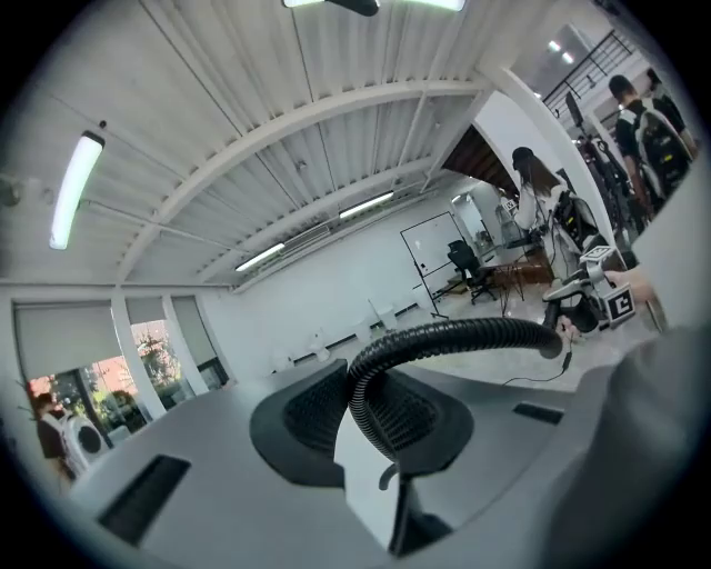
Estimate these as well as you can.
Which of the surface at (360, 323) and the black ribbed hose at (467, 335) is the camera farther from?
The surface at (360, 323) lies farther out.
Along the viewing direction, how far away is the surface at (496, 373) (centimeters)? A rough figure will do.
Around 109 centimeters.
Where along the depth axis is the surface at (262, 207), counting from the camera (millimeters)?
About 2228 millimeters.
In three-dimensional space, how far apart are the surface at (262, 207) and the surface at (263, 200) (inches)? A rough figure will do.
About 6 inches.
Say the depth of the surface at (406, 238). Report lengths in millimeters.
Roughly 2832 millimeters.
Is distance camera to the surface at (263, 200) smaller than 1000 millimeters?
No.
